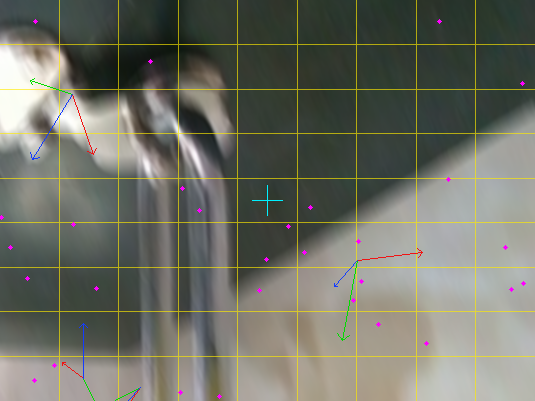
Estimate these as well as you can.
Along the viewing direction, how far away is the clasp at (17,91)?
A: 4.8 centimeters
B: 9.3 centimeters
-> B
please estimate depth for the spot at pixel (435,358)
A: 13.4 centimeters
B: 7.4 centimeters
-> A
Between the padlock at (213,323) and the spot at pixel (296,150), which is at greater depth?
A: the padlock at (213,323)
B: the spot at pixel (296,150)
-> B
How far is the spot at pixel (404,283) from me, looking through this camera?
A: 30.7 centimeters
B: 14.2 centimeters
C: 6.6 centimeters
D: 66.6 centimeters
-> B
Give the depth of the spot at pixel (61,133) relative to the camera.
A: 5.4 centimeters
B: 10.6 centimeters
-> B
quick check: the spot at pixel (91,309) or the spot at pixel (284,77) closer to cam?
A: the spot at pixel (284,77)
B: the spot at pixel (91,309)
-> A
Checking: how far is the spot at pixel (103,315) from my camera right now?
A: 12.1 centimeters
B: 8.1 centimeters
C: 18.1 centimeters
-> C
